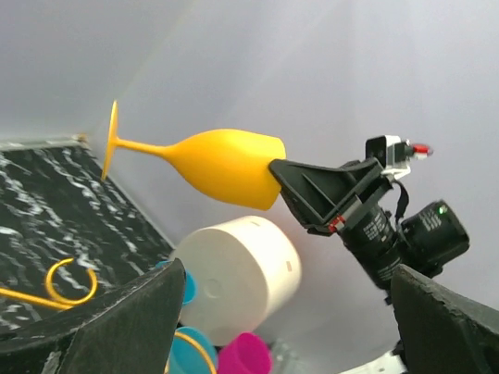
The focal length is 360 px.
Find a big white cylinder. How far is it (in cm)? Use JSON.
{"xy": [243, 263], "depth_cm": 67.3}
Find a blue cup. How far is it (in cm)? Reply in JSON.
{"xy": [188, 368], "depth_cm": 53.7}
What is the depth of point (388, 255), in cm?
41.2
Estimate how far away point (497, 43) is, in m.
0.666
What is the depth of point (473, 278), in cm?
78.0
